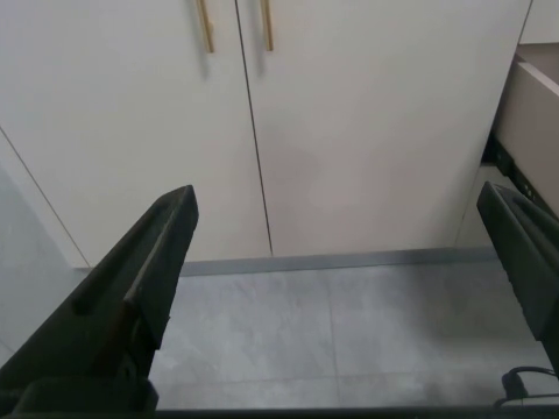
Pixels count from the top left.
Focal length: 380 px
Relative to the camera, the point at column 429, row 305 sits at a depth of 84.3 cm.
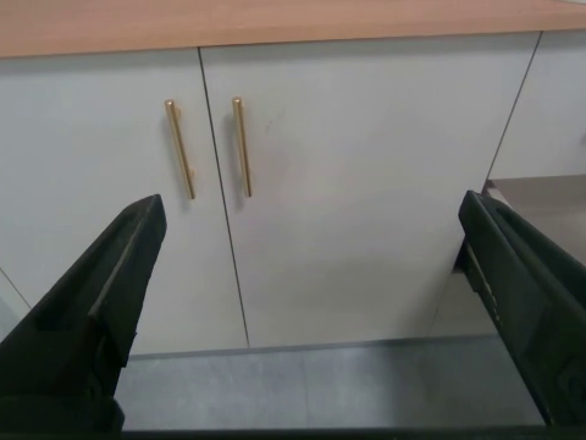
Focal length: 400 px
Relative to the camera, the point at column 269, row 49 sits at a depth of 45.7 cm.
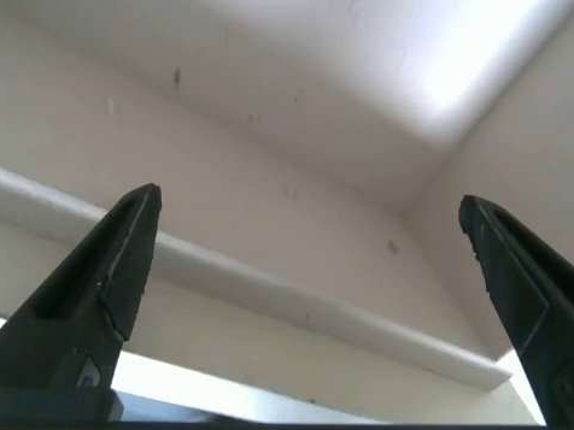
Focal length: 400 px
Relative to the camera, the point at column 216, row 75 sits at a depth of 23.8 cm.
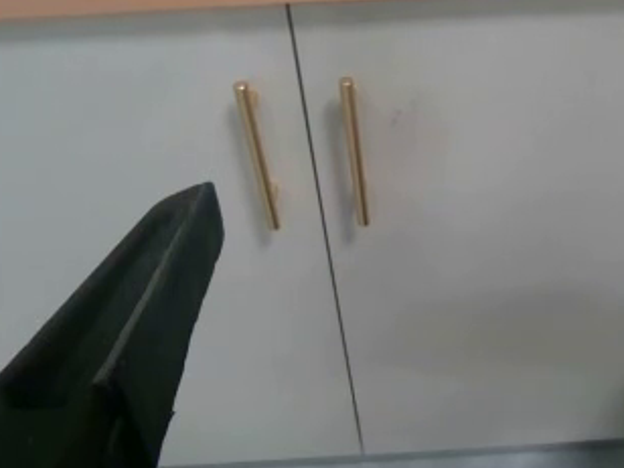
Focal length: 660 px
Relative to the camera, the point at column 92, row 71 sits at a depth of 53.9 cm.
